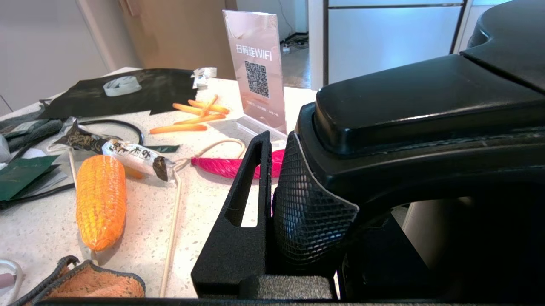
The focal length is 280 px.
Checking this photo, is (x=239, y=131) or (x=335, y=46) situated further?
(x=335, y=46)

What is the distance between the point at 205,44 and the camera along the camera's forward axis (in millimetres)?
2506

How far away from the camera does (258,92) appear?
1.261 ft

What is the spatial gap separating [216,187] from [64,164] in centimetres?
23.1

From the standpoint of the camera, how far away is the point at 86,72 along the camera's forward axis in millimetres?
1573

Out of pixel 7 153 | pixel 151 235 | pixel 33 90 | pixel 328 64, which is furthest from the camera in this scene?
pixel 328 64

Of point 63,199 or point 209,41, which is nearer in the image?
point 63,199

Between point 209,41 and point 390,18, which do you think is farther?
point 209,41

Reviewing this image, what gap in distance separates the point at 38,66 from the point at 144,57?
76.8 centimetres

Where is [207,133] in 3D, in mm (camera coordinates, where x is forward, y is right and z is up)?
(424, -100, 36)

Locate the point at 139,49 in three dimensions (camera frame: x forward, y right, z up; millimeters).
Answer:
(1997, -977, 787)

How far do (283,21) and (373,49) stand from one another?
2558mm

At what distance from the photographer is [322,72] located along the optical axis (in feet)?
5.820

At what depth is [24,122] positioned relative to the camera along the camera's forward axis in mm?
497

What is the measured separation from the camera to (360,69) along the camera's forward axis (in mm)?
1635

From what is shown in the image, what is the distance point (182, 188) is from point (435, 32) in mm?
1511

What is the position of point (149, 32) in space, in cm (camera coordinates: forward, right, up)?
(202.6, -91.9, 92.8)

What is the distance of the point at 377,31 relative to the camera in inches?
57.63

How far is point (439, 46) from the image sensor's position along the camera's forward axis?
1368 millimetres

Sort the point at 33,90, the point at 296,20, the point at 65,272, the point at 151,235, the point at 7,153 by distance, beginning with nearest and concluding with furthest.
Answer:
1. the point at 65,272
2. the point at 151,235
3. the point at 7,153
4. the point at 33,90
5. the point at 296,20

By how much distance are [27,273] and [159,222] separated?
0.398ft

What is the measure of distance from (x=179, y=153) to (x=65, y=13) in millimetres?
1584

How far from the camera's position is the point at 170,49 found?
220.8 cm
